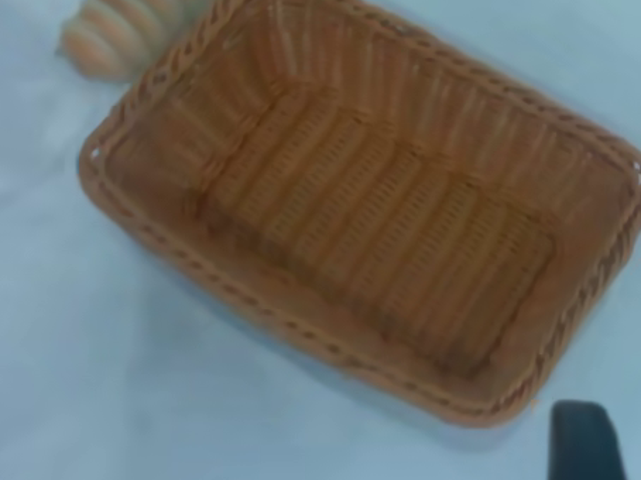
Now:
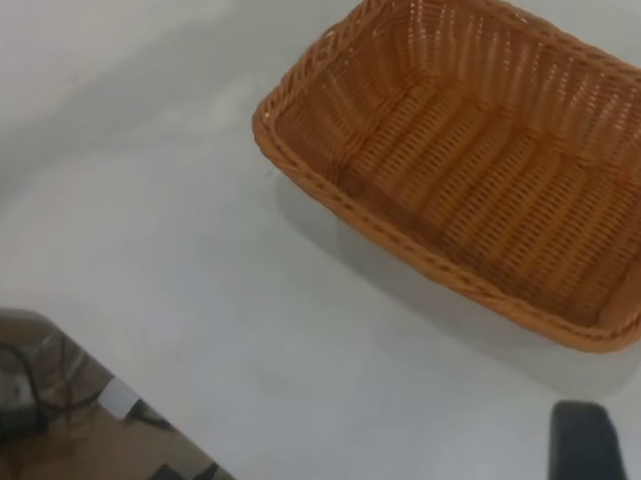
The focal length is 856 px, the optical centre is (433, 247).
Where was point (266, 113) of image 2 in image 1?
[93, 151]
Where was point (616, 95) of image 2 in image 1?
[503, 114]
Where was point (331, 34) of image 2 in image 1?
[169, 52]
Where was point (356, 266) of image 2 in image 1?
[220, 311]
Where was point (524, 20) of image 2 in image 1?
[399, 28]
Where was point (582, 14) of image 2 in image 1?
[472, 4]
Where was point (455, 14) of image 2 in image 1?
[321, 18]
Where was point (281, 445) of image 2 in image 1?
out of view
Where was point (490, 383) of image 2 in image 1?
[372, 441]
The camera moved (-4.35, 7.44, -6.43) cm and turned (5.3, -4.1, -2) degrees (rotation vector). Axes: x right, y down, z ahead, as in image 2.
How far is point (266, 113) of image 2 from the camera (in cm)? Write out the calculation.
In image 1: (93, 151)
Lens distortion: small
Without the rotation = (93, 151) rotated by (-5.3, 4.1, 2) degrees = (166, 222)
Disparity in y = 222 - 113 = 109 px
Pixels from centre = 222 - 247 = -25 px
Depth = (focal length · move down - pixels from centre · move ahead) / disparity = (856 · 7.44 - (-25) · (-6.43)) / 109 = (6368.64 - 160.75) / 109 = 6207.89 / 109 = 57.0 cm
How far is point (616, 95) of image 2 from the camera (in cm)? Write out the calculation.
In image 1: (503, 114)
Lens distortion: small
Without the rotation = (503, 114) rotated by (-5.3, 4.1, 2) degrees = (567, 197)
Disparity in y = 197 - 95 = 102 px
Pixels from centre = 197 - 247 = -50 px
Depth = (focal length · move down - pixels from centre · move ahead) / disparity = (856 · 7.44 - (-50) · (-6.43)) / 102 = (6368.64 - 321.5) / 102 = 6047.14 / 102 = 59.3 cm
